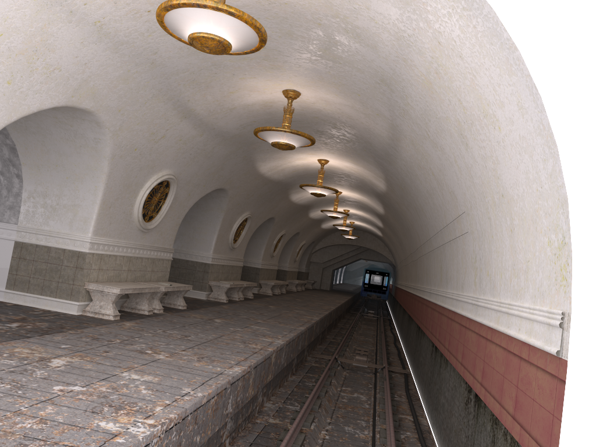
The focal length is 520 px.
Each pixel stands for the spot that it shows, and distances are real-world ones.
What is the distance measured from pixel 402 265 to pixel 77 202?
1713cm

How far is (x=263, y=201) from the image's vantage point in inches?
625

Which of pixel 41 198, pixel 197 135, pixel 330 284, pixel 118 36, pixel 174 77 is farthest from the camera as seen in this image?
pixel 330 284

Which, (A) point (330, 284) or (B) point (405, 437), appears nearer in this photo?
(B) point (405, 437)

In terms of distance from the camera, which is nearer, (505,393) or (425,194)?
(505,393)

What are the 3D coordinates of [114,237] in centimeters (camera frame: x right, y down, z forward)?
(-313, 24, 881)

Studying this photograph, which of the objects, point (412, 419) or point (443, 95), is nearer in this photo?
point (443, 95)

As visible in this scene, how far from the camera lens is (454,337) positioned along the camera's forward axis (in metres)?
6.86

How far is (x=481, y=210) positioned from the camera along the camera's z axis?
17.2 ft

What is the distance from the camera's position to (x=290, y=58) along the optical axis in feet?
22.8

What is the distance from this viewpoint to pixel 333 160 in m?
12.9

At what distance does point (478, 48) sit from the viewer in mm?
3630

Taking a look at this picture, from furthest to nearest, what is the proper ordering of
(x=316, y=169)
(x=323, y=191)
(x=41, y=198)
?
(x=316, y=169)
(x=323, y=191)
(x=41, y=198)

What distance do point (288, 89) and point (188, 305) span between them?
5886 millimetres

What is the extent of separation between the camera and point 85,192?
26.6ft

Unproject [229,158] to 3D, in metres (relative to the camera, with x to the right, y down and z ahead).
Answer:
(-1.49, -1.42, 11.17)

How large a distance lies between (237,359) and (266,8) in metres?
4.15

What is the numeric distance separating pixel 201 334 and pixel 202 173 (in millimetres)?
4084

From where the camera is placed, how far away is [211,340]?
755 centimetres

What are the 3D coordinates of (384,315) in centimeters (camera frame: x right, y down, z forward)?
(554, 591, 3308)

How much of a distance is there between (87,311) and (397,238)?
14.3m

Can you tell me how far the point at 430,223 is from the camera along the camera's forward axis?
955cm

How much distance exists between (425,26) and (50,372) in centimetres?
437
